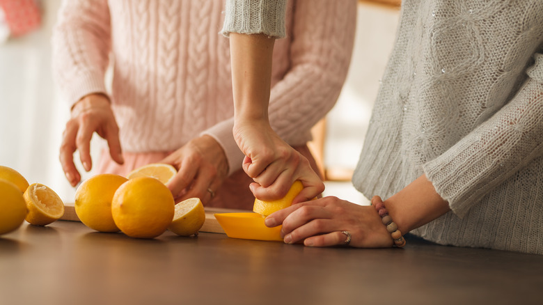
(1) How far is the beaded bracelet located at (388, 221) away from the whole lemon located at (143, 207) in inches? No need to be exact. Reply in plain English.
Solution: The distance is about 11 inches.
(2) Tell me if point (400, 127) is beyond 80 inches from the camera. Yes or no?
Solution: No
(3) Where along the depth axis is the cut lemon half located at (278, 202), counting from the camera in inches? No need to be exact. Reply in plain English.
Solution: It's 35 inches away.
